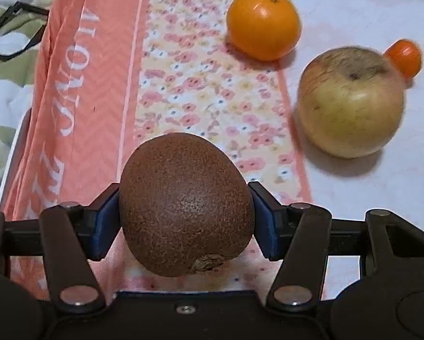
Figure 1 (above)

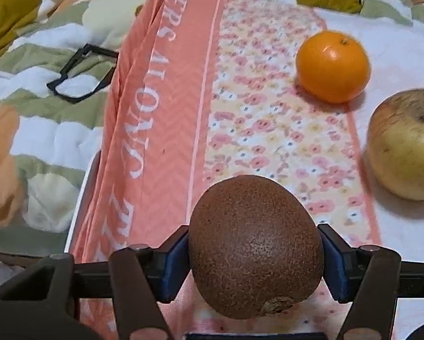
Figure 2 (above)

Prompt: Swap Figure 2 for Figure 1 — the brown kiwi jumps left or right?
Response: left

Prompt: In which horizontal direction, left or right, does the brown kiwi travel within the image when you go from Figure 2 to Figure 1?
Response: left

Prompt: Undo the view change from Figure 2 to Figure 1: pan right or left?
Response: left

